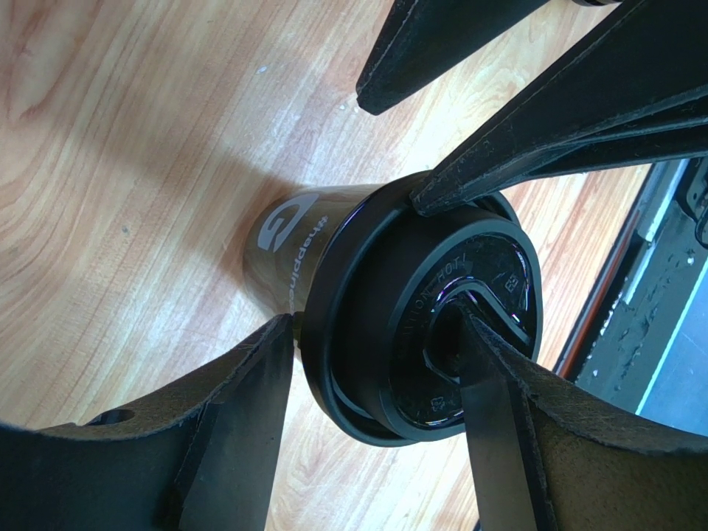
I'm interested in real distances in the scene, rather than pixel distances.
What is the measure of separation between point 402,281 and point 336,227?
0.03 metres

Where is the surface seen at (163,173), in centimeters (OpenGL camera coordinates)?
(-7.3, 3.5, -18.8)

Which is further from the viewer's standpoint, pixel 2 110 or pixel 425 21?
pixel 2 110

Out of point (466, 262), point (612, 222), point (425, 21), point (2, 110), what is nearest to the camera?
point (425, 21)

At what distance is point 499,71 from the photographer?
0.27 m

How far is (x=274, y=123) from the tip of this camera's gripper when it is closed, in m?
0.11

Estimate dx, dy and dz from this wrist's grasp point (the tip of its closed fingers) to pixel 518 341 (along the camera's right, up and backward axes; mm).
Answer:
(46, -4, 0)

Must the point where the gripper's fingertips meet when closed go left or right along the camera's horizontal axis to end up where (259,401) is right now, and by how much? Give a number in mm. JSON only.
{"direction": "left", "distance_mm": 27}

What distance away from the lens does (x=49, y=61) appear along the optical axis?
6.40 inches

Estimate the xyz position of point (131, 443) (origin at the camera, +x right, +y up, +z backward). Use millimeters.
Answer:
(-24, -19, -53)

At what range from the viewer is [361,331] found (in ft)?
0.41

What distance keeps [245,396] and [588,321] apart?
0.36 meters

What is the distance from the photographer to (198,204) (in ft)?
0.65

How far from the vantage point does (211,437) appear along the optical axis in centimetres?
7.5

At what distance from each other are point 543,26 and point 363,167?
0.485 feet

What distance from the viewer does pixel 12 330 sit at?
0.572ft

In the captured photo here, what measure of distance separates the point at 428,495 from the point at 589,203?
23.5 centimetres

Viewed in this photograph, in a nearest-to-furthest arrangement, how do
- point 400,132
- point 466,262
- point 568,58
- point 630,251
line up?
point 568,58 → point 466,262 → point 400,132 → point 630,251

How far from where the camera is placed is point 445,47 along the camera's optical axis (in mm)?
112

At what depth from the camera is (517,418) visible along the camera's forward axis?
82mm

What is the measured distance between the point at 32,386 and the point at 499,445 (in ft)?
0.57

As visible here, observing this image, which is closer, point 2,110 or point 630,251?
point 2,110

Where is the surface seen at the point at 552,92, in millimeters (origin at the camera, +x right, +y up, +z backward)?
(34, 30, -80)

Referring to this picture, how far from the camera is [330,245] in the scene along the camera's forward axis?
0.13m

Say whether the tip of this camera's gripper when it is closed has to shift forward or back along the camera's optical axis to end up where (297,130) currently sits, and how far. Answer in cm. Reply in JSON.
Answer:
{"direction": "forward", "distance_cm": 6.4}

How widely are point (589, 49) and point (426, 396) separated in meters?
0.10

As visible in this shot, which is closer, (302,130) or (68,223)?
(68,223)
